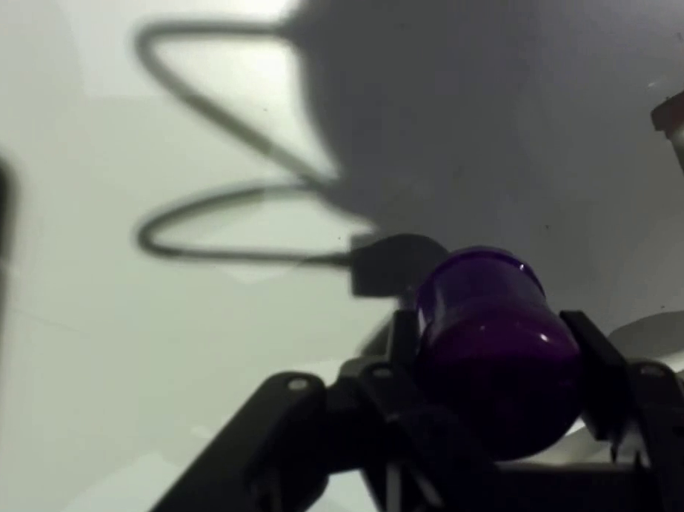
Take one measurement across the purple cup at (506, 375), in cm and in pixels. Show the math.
True span ≈ 6.4 cm
Opposite edges: (437, 266), (550, 445)
Apparent span = √((550 − 437)² + (445 − 266)²) = 212 px
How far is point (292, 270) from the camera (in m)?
0.232
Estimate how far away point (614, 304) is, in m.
0.241
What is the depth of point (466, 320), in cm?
13.8
